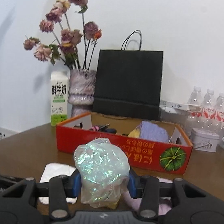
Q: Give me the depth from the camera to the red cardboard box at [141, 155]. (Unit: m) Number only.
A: 0.309
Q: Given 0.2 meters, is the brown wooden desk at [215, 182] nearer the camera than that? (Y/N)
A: N
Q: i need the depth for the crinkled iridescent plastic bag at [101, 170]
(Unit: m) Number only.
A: 0.111
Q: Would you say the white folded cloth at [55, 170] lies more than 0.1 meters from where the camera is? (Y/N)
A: Y
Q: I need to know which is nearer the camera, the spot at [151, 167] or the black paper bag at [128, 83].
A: spot at [151, 167]
